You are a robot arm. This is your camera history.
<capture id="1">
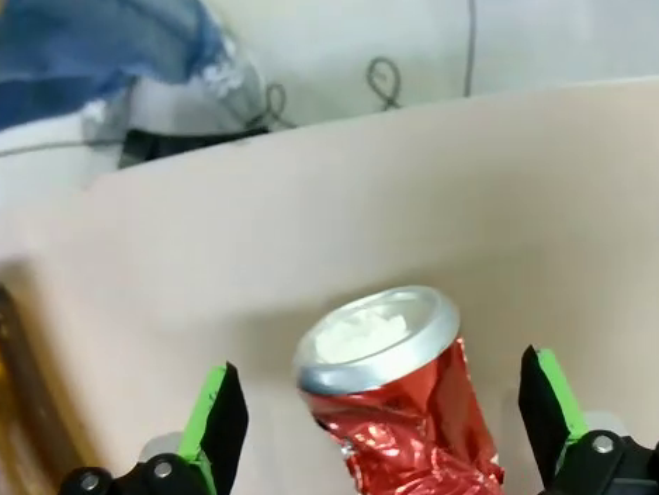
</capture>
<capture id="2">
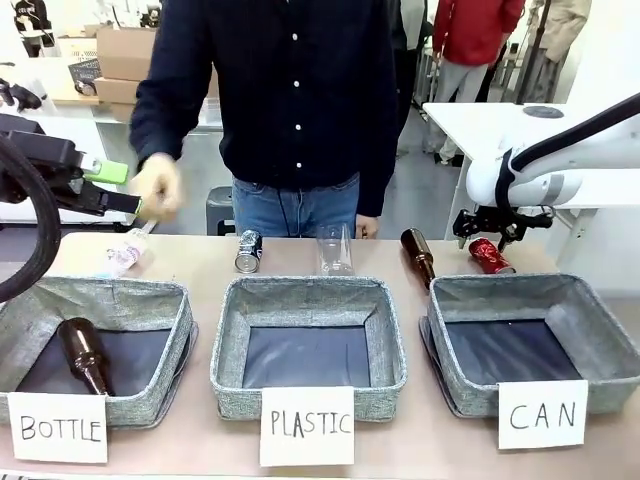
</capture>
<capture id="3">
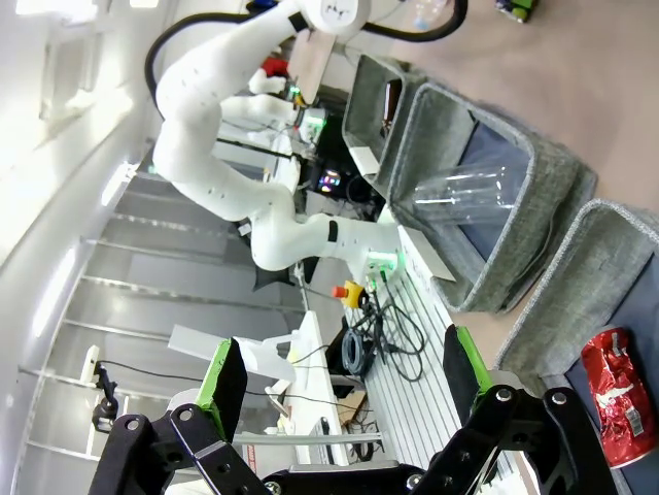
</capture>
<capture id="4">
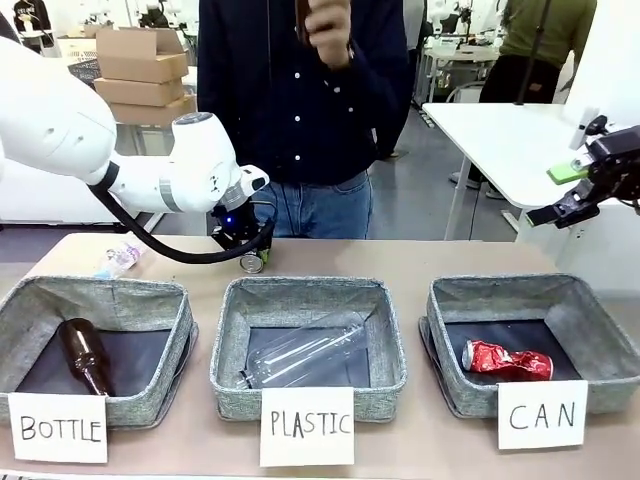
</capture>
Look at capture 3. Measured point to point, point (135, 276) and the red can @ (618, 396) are 4022 mm apart.
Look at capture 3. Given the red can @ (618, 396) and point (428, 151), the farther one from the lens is point (428, 151).
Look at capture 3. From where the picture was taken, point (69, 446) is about 2183 mm away.
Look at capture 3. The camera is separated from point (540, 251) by 383 mm.
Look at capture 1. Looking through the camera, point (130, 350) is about 182 mm away.
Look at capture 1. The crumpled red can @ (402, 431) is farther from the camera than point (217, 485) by 22 mm.
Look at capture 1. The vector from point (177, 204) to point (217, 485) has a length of 94 mm.
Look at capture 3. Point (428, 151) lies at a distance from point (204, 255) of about 3948 mm.
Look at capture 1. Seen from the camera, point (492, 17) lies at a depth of 923 mm.
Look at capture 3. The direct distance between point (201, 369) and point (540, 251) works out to 3324 mm.
